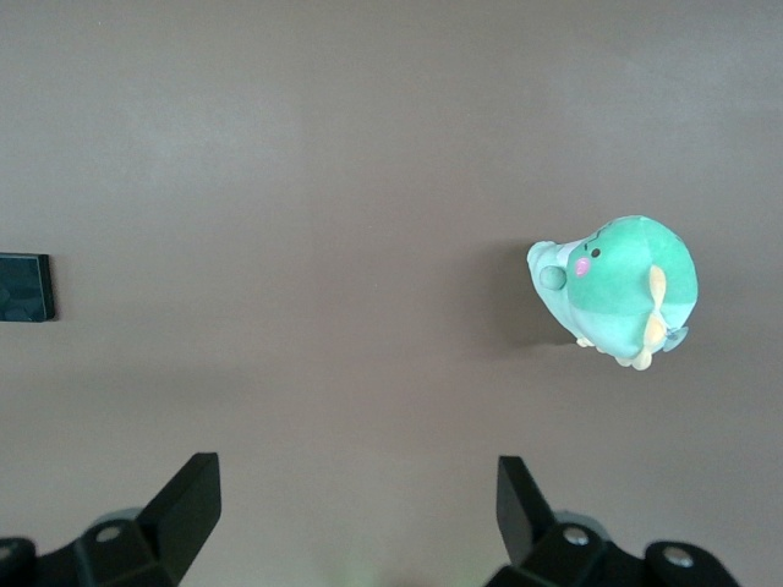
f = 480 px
- Along the gripper's axis, how far is the plush ahead of the jaws? I need it in centimetres. Leave out the unit.
= 22.8
- If the end effector should aim straight at the plush, what in-plane move is needed? I need it in centimetres. Leave out the unit. Use signs: + is left and up.
= [-19.9, 4.1]
